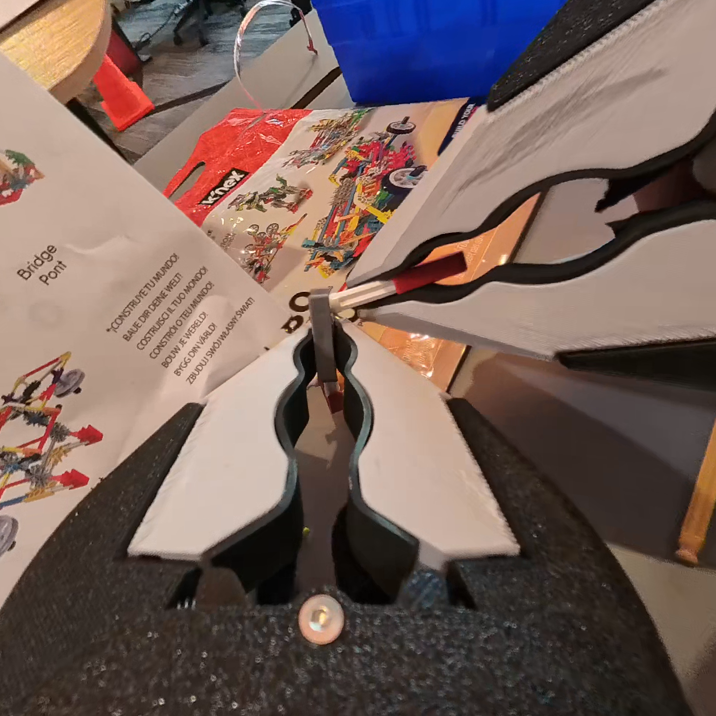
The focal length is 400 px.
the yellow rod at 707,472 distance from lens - 151 millimeters
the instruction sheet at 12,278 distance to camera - 79 millimeters
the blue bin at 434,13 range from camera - 278 millimeters
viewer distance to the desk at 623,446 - 168 millimeters
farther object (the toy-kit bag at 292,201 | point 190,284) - the toy-kit bag at 292,201
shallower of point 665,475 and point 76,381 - point 76,381
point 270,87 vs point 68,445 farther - point 270,87
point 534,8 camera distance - 253 millimeters
